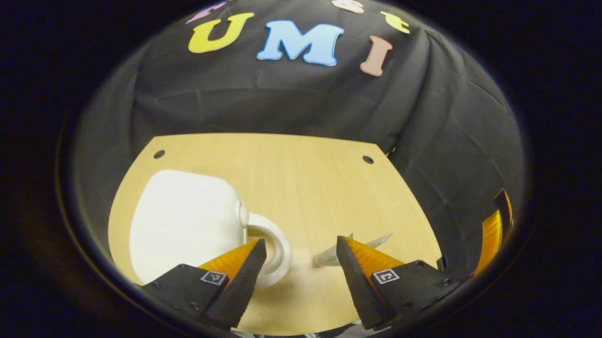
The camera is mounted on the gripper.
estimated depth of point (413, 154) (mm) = 649
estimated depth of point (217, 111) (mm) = 663
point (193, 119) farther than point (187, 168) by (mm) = 256
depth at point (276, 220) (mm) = 338
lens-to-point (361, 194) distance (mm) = 455
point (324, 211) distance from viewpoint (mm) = 384
